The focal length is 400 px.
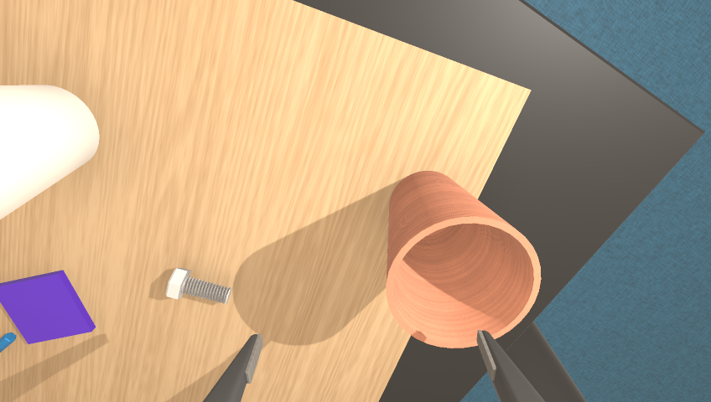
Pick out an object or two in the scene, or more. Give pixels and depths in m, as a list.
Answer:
- tile (45,307): 0.278 m
- bolt (195,287): 0.264 m
- cup (454,264): 0.232 m

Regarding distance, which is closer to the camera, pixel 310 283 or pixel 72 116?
pixel 72 116

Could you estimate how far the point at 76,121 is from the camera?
21.8 centimetres

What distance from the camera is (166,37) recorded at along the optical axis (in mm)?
220

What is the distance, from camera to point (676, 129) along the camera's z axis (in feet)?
0.799

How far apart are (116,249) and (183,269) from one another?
46 millimetres

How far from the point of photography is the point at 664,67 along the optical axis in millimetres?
882

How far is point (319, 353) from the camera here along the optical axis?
0.303 m

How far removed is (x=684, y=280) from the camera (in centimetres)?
108.9

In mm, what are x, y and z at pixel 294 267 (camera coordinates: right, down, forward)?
(-41, 45, 275)

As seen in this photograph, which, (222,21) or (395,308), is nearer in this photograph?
(395,308)

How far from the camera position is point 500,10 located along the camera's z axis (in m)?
0.218

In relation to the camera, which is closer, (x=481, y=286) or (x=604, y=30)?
(x=481, y=286)

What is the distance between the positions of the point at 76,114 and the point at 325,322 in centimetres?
20.1

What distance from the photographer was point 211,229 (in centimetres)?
26.3

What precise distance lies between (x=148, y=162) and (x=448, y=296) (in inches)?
7.61

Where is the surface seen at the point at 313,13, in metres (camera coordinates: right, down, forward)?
(-0.023, -0.101, 0.217)

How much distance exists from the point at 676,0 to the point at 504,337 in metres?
0.925
